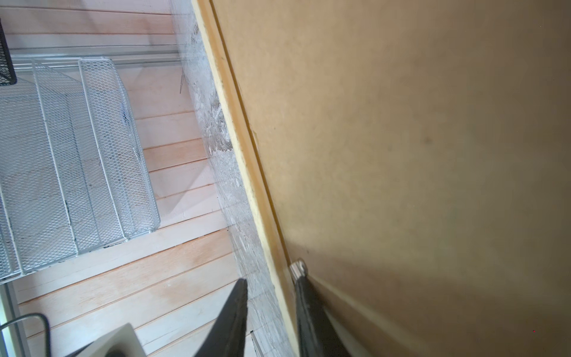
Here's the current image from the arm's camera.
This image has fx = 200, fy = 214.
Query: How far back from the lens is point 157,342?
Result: 0.476m
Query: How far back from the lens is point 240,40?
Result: 0.090m
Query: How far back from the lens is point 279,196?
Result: 0.095m
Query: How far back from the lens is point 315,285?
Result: 0.085m
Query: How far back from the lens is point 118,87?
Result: 0.390m
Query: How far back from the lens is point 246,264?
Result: 0.318m
